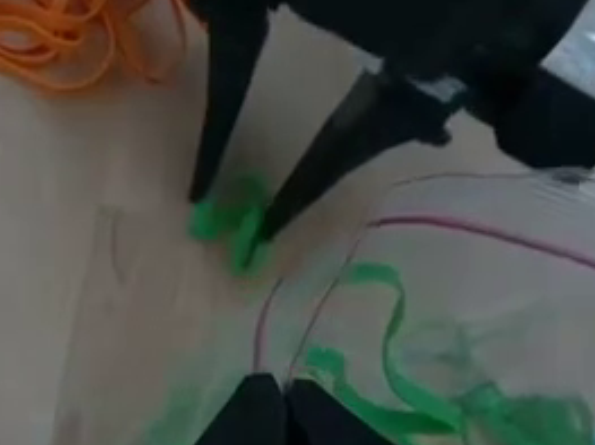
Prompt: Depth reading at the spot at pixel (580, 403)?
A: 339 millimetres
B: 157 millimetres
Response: A

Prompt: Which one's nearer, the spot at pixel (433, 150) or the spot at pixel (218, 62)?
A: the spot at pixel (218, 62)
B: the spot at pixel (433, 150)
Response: A

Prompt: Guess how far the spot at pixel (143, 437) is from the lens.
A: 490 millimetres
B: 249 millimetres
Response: B

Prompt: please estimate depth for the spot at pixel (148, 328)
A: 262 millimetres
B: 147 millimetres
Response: A

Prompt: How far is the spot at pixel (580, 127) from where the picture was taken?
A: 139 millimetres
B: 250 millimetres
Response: B

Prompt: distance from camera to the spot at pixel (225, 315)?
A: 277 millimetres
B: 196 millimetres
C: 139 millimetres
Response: A

